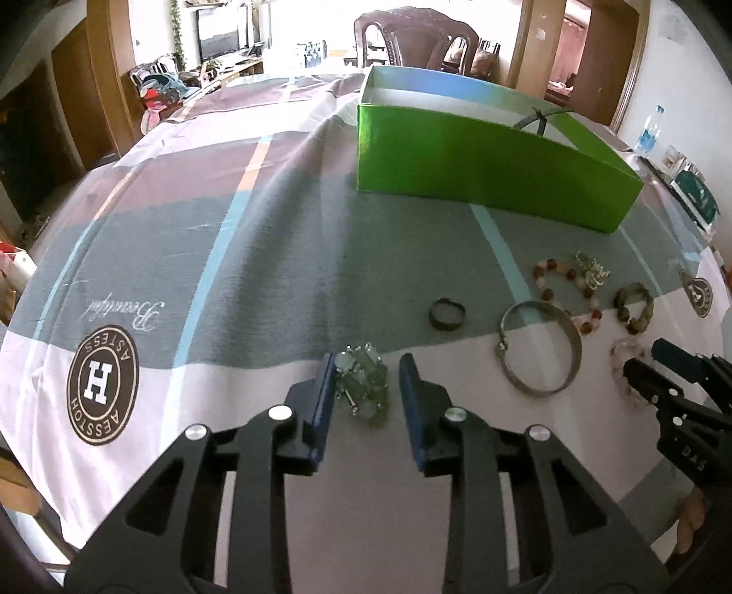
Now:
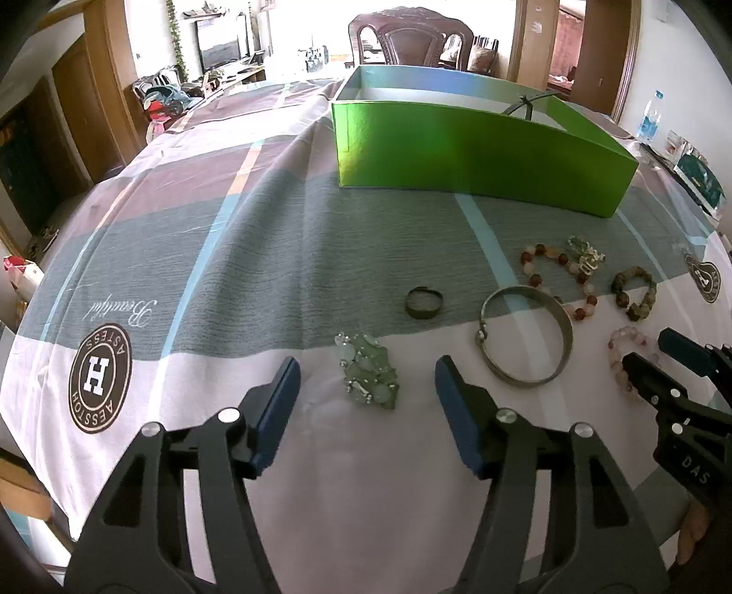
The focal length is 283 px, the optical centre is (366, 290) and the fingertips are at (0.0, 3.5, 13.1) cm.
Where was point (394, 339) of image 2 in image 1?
[419, 351]
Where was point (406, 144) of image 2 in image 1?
[424, 152]
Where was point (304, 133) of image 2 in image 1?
[316, 131]
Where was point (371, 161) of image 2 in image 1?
[390, 166]
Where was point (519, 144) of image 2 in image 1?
[532, 158]
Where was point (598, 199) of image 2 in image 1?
[603, 216]
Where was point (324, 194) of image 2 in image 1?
[341, 198]
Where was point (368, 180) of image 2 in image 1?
[386, 185]
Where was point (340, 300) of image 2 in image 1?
[366, 310]
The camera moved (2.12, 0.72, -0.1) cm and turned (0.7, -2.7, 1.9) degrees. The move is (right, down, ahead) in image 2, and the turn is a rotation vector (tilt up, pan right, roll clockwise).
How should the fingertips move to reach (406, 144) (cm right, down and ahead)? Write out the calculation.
Match in image 1: (424, 152)
Lens distortion: too large to triangulate
Depth by eye: about 18.0 cm
Right of the camera: about 2.8 cm
Down from the camera: about -10.3 cm
Offset = (right, down, depth) - fingertips = (2.8, -10.3, 18.0) - (0.0, 3.5, 13.1) = (2.8, -13.8, 4.9) cm
Is that point where the fingertips would close? no
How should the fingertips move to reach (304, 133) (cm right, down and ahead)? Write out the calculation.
Match in image 1: (316, 131)
Lens distortion: too large to triangulate
Depth by eye: about 25.9 cm
Right of the camera: about -6.6 cm
Down from the camera: about -16.5 cm
Offset = (right, down, depth) - fingertips = (-6.6, -16.5, 25.9) - (0.0, 3.5, 13.1) = (-6.6, -20.0, 12.8) cm
Is that point where the fingertips would close? no
